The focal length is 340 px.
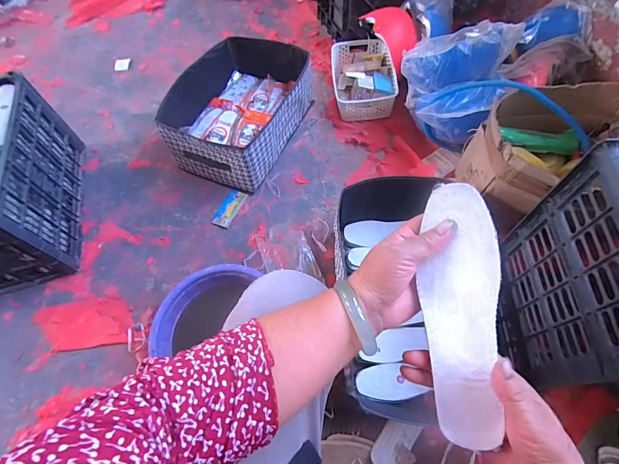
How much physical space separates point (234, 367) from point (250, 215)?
2.382ft

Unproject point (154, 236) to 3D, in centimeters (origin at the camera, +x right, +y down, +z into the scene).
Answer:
(-44.0, 1.3, 97.2)

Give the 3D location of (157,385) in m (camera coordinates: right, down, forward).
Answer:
(-0.119, 0.120, 0.268)

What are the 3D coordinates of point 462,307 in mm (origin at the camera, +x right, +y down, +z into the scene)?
(137, 67, 307)

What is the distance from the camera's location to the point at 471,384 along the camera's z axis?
29.7cm

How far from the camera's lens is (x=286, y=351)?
0.942ft

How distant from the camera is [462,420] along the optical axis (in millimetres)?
299

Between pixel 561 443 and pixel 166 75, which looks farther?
pixel 166 75

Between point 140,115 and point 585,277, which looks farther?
point 140,115

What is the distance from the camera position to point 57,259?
2.822ft

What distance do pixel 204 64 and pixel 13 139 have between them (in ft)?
1.798

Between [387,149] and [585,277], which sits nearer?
[585,277]

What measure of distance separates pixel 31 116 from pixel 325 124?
0.821 metres

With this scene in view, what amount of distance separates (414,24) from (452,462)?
46.53 inches

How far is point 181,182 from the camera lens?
1042 mm

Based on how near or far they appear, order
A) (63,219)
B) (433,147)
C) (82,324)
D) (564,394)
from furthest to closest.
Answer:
1. (433,147)
2. (63,219)
3. (82,324)
4. (564,394)

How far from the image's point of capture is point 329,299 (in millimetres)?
316

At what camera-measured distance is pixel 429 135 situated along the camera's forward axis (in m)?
1.011

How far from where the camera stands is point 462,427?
0.980 feet

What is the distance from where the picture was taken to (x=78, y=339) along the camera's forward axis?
839 millimetres

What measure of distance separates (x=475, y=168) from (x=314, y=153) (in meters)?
0.465

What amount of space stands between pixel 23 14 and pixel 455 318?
213.4 cm

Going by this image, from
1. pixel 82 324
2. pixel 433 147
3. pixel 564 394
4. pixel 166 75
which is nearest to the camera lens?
pixel 564 394
